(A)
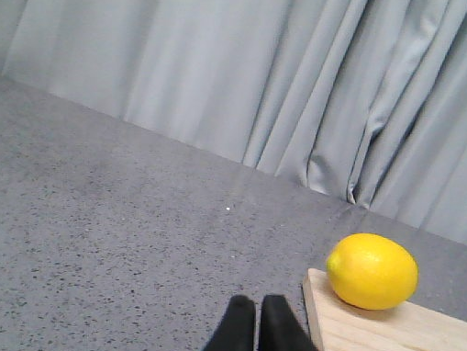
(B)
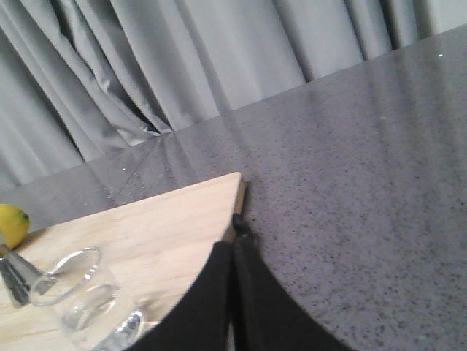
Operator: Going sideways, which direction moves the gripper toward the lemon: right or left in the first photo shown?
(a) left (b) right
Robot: b
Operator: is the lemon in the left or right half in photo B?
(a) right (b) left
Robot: b
